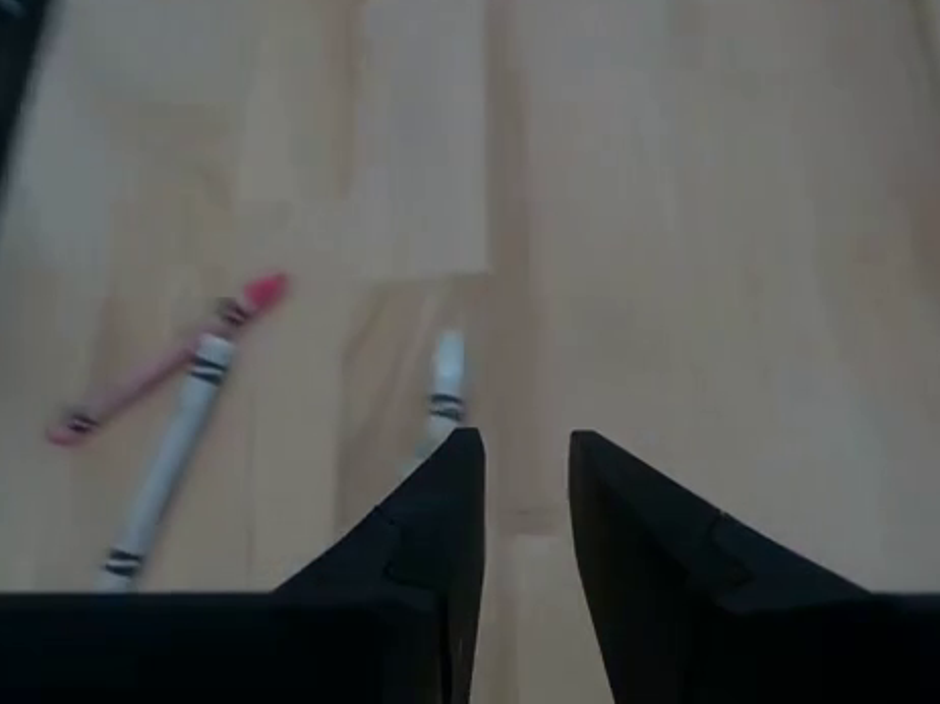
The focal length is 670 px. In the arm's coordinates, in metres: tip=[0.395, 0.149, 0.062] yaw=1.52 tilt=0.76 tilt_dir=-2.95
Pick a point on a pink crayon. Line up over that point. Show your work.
Pink crayon: pixel (104, 405)
Where the gripper would land: (570, 512)
Error right in the picture ≈ -0.149 m
Error up in the picture ≈ 0.036 m
Picture right, in the arm's axes = (cos(yaw), sin(yaw)) = (cos(1.52), sin(1.52)) = (0.051, 0.999)
Picture up, in the arm's axes = (-sin(yaw), cos(yaw)) = (-0.999, 0.051)
Move = error right × picture right + error up × picture up = -0.149 × (0.051, 0.999) + 0.036 × (-0.999, 0.051) = (-0.044, -0.147) m
Target = tip + move = (0.395, 0.149) + (-0.044, -0.147) = (0.351, 0.002) m
Distance to move = √((-0.044)² + (-0.147)²) = 0.153 m
Already lined up (within 0.02 m)? 0.153 ≥ 0.02, so no
